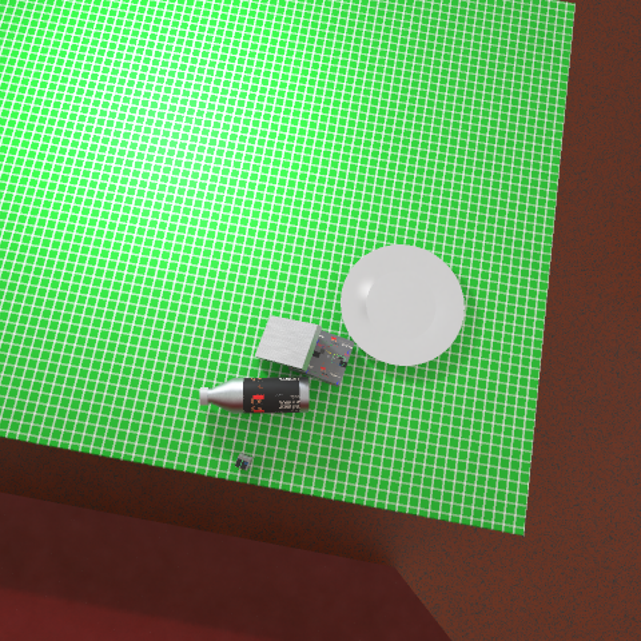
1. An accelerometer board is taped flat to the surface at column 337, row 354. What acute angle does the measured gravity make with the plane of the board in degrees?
~90°.
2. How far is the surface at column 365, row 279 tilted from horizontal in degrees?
~17°.
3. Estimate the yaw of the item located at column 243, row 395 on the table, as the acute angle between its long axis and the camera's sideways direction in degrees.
~1°.
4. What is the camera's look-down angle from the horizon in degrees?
~78°.
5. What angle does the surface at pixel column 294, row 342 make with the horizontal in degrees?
~38°.
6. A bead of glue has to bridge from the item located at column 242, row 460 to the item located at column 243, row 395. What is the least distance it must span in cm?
~6.4 centimetres.
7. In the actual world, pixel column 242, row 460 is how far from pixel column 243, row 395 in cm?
~10.0 centimetres.
